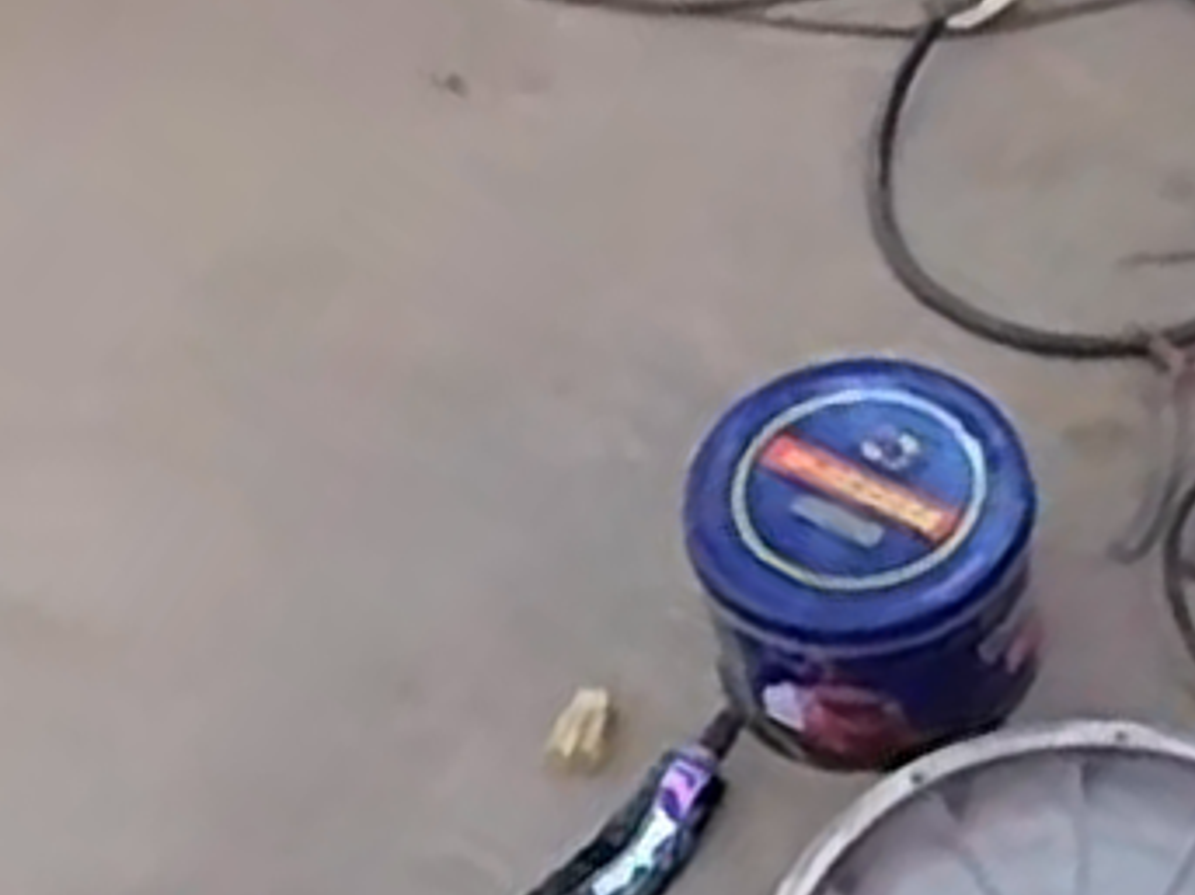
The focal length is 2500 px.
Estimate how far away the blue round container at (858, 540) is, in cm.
89.8
